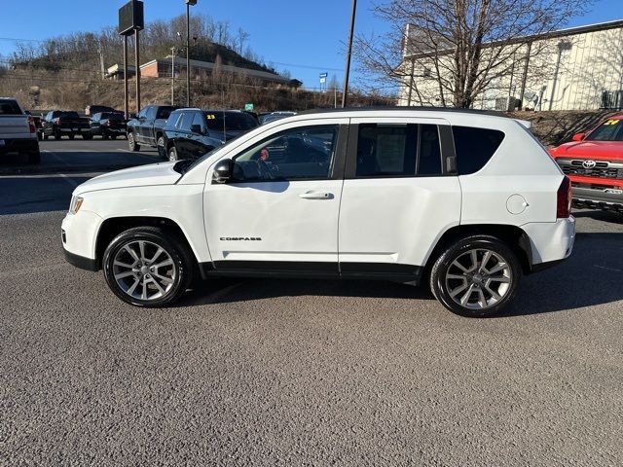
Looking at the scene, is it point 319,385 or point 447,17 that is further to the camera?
point 447,17

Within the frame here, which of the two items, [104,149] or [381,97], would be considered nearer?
[381,97]

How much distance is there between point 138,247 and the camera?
13.9ft

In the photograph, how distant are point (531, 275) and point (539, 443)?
3.17 m

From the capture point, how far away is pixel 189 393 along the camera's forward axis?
298cm

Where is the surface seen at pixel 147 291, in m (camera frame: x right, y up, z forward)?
(-1.51, -0.53, 4.29)

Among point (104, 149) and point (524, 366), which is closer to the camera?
point (524, 366)

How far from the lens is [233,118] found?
1225cm

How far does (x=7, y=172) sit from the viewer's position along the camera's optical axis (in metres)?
12.2

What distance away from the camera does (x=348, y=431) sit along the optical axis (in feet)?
8.71

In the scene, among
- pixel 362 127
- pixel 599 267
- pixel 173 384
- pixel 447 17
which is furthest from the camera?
pixel 447 17

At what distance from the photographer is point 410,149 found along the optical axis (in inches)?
160

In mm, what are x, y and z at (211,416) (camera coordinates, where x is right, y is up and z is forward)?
(-589, -1083, 2754)

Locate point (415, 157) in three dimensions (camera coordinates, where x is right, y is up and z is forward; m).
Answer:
(0.90, 0.66, 4.04)

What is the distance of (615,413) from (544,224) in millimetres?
1677

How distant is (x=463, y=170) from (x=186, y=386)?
111 inches

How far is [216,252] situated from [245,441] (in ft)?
6.37

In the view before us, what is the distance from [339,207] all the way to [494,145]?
4.86ft

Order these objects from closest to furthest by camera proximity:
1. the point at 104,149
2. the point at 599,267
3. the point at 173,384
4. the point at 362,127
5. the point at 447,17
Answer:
the point at 173,384 < the point at 362,127 < the point at 599,267 < the point at 447,17 < the point at 104,149

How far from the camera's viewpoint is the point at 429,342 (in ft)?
12.3

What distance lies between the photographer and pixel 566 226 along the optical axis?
13.4 feet

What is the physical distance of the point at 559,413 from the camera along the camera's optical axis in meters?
2.88

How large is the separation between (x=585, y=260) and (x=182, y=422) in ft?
18.0
